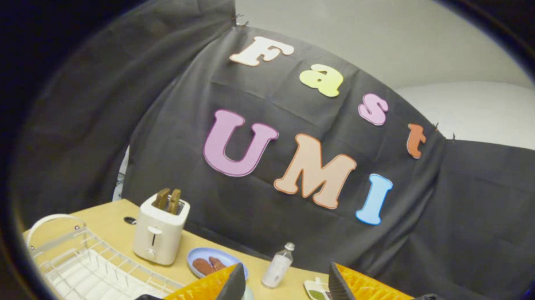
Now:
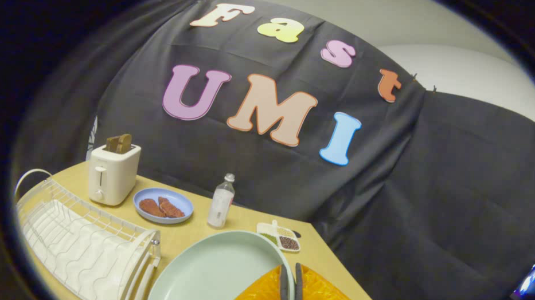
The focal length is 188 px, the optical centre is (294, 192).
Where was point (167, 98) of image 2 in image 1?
[209, 148]
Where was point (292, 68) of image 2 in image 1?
[334, 127]
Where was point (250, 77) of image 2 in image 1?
[298, 137]
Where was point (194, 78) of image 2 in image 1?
[239, 130]
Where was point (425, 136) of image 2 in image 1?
[446, 188]
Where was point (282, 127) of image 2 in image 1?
[325, 190]
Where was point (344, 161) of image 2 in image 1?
[377, 220]
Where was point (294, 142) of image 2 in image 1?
[334, 205]
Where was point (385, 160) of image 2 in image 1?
[410, 215]
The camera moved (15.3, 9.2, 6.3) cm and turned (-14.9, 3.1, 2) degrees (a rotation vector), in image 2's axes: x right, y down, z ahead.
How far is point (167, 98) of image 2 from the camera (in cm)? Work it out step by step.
Same point in image 1: (209, 148)
Lens distortion: too large to triangulate
Depth ≈ 62.1 cm
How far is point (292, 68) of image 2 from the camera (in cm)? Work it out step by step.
Same point in image 1: (334, 127)
Lens distortion: too large to triangulate
Depth ≈ 75.1 cm
